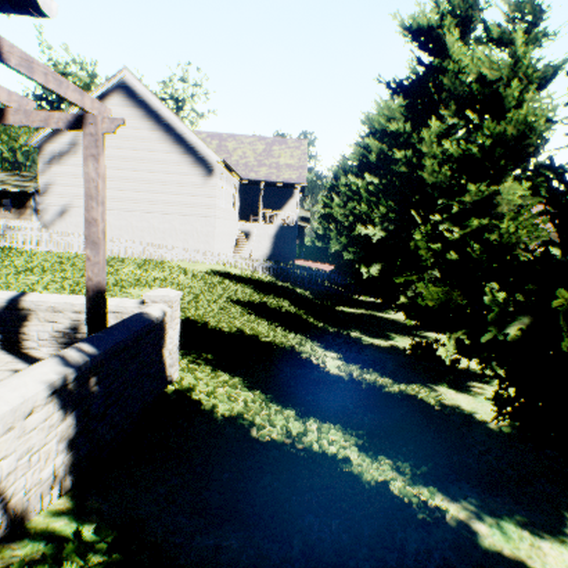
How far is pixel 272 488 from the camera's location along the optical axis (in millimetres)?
4655

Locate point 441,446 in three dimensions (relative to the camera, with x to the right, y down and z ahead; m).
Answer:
(2.49, 2.58, 6.67)

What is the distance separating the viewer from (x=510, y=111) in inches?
394

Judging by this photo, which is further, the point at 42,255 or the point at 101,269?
the point at 42,255

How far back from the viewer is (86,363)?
3.99m

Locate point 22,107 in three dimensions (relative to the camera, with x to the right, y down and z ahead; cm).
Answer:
(-269, -182, 499)

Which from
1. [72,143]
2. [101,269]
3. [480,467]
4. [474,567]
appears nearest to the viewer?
[474,567]

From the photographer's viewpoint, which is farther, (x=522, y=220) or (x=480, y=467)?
(x=522, y=220)

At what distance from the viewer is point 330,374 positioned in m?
10.4

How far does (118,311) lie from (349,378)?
5531mm

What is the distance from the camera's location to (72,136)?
2724cm

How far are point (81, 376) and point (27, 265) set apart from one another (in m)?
16.5

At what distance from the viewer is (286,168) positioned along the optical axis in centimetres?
3812

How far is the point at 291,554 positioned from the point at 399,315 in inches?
708

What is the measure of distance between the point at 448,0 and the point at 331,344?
39.8 feet

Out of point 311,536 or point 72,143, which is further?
point 72,143

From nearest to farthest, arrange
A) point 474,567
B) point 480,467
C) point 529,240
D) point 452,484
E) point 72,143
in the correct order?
point 474,567 < point 452,484 < point 480,467 < point 529,240 < point 72,143

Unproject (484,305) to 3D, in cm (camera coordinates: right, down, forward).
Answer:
(489, 53, 1039)

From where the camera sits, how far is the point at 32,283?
14529 millimetres

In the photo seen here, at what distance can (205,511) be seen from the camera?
4040 millimetres

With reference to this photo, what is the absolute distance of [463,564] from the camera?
3935 mm

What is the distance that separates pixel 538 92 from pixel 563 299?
791cm

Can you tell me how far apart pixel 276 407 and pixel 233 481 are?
266 cm
